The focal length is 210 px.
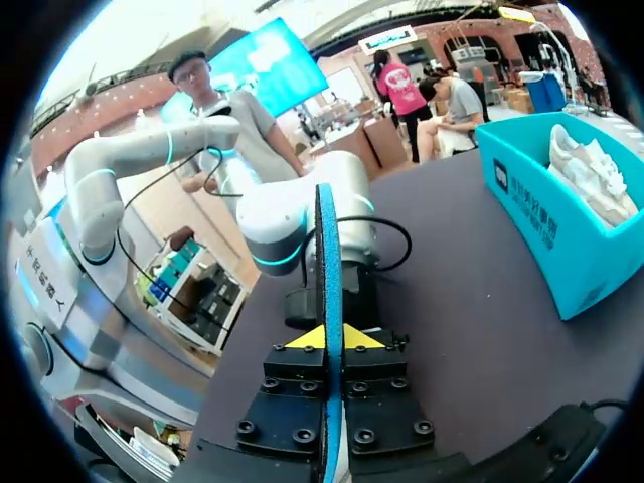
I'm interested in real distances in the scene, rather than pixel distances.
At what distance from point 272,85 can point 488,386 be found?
4.911 ft

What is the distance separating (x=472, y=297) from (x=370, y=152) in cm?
274.7

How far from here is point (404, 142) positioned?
2997mm

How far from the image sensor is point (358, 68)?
427.8 cm

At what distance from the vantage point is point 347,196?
273mm

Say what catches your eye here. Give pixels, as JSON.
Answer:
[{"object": "insole", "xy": [324, 253]}]

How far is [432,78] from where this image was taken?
3.433 ft

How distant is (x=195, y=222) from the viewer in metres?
2.408

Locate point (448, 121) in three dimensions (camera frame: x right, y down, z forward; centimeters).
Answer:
(87.2, -98.3, 126.6)

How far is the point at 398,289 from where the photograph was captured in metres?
0.329

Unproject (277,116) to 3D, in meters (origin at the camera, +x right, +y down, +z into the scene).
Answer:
(-0.359, -0.801, 1.079)

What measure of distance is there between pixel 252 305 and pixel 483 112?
1851 millimetres

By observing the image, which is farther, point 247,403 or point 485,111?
point 485,111

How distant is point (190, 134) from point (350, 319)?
0.515 m

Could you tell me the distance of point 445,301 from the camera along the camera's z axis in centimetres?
26.8

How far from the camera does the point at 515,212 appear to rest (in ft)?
0.858

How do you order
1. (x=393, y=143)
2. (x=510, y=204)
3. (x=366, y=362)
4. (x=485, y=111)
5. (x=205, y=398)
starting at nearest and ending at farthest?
(x=366, y=362) → (x=510, y=204) → (x=205, y=398) → (x=485, y=111) → (x=393, y=143)

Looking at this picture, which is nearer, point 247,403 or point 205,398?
point 247,403
